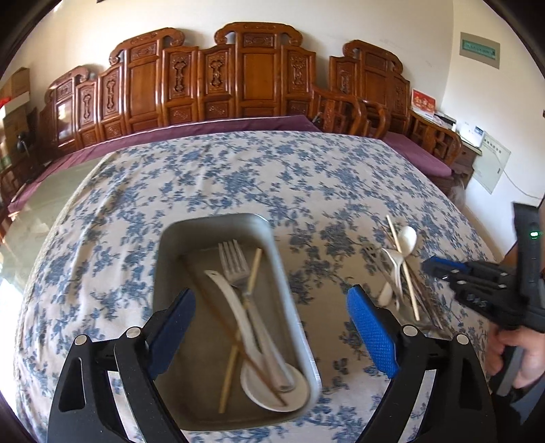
Prompt: What's the camera's distance to the surface at <158, 285>? No need to be exact.
Response: 7 in

Prompt: What's the camera's distance to the pale chopstick located at <231, 364>? No need to be exact.
Response: 7 in

Prompt: What's the camera's distance to the metal fork located at <233, 262>? No need to be exact.
Response: 10 in

Prompt: What's the camera's distance to the surface at <228, 347>? No need to be exact.
Response: 7 in

Prompt: What's the camera's distance to the flowered tablecloth located at <238, 177>? No need to be exact.
Response: 15 in

Prompt: What's the camera's distance to the metal tray located at <170, 259>? No need to be exact.
Response: 9 in

